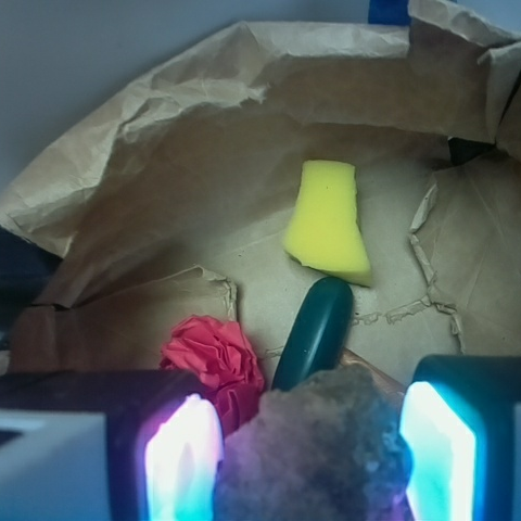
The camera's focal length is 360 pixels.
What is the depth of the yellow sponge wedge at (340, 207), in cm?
18.5
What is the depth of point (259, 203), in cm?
20.4
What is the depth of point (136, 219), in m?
0.181
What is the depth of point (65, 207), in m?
0.111
